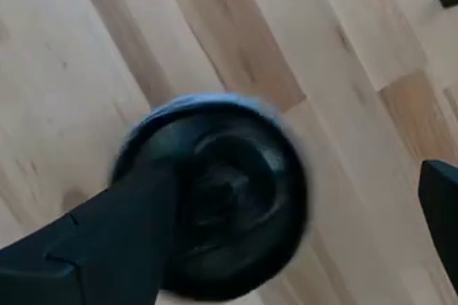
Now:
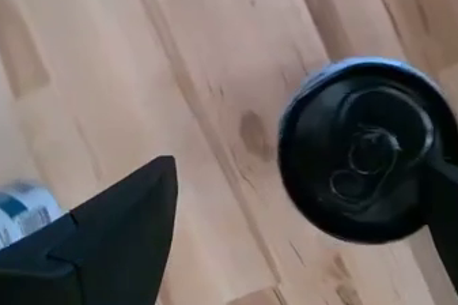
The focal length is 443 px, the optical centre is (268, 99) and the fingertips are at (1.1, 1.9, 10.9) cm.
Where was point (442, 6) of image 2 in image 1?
[265, 58]
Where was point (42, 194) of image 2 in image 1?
out of view
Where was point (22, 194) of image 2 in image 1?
out of view
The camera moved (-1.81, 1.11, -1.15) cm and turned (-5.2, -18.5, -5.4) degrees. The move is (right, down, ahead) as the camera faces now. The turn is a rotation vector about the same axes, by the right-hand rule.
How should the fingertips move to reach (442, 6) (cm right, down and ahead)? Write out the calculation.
Same point in image 1: (265, 58)
Lens distortion: small
Corrected for the turn = (265, 58) rotated by (5.2, 18.5, 5.4) degrees = (420, 20)
Parallax in x = 420 - 442 = -22 px
Pixels from centre = 420 - 268 = 152 px
Depth = (focal length × move right - pixels from centre × move ahead) / parallax = (443 × (-1.81) - 152 × (-1.15)) / (-22) = (-801.83 - (-174.8)) / (-22) = -627.03 / (-22) = 28.5 cm
Right of the camera = (x - centre x) × depth / focal length = (442 - 268) × 28.5 / 443 = 11.2 cm
Down from the camera = (y - centre y) × depth / focal length = (6 - 99) × 28.5 / 443 = -6.0 cm
From the fingertips = (right, down, depth) - fingertips = (11.2, -6.0, 28.5) - (1.1, 1.9, 10.9) = (10.1, -7.9, 17.6) cm
Between the fingers? no
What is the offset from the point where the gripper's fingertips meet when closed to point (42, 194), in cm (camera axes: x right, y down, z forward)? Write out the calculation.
Same point in image 1: out of view, so can't triangulate
Depth by eye ≈ 30.7 cm
Right of the camera = (x - centre x) × depth / focal length = (42 - 268) × 30.7 / 443 = -15.7 cm
Down from the camera = (y - centre y) × depth / focal length = (194 - 99) × 30.7 / 443 = 6.6 cm
From the fingertips = (right, down, depth) - fingertips = (-15.7, 6.6, 30.7) - (1.1, 1.9, 10.9) = (-16.8, 4.7, 19.8) cm
Between the fingers? no
